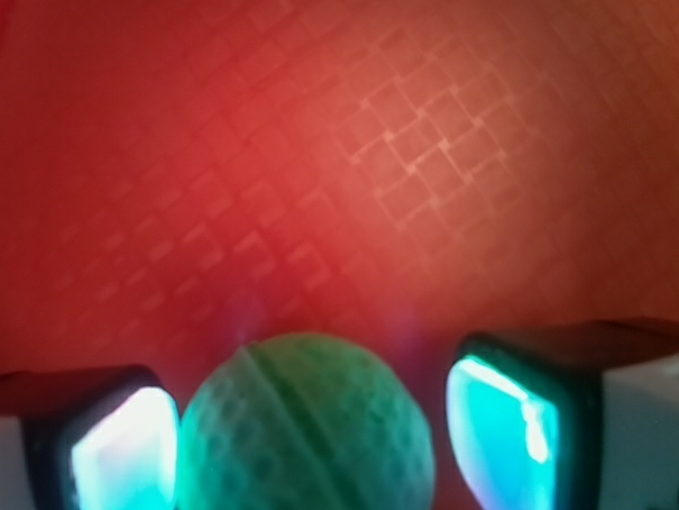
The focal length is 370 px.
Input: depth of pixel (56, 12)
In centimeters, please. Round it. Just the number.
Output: 7
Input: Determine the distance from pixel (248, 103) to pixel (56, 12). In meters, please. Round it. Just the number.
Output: 0.05
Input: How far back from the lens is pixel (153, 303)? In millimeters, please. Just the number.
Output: 74
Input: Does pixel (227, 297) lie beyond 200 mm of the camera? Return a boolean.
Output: False
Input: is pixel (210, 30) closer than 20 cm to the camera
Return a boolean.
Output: True
